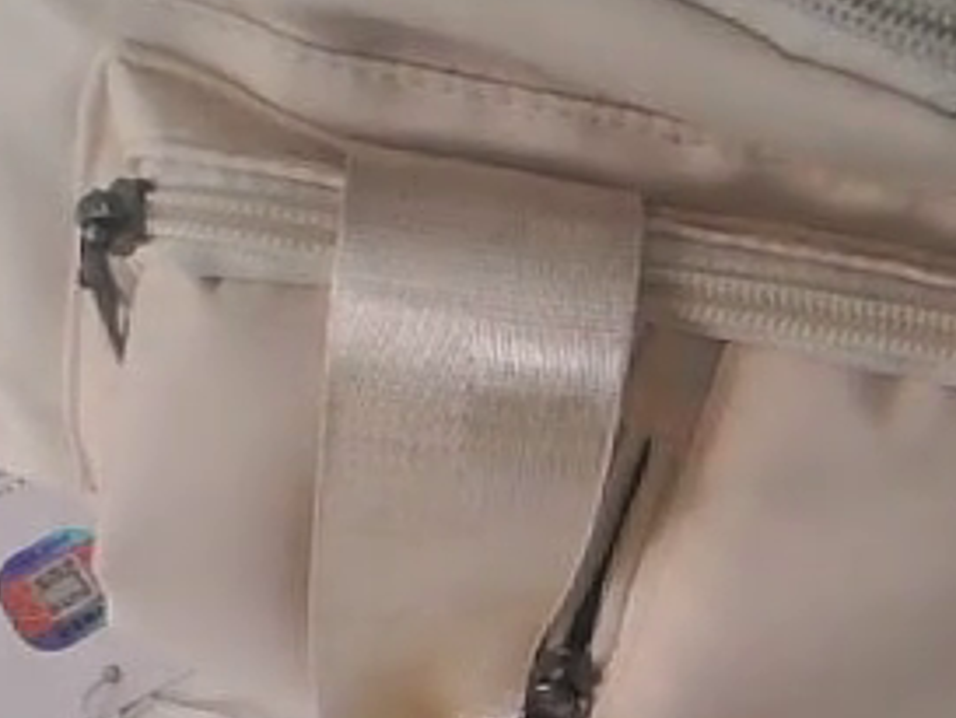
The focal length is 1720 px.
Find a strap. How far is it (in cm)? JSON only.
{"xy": [488, 281], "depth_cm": 22.1}
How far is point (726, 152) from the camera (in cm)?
22.3
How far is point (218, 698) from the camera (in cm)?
37.4
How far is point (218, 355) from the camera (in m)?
0.23
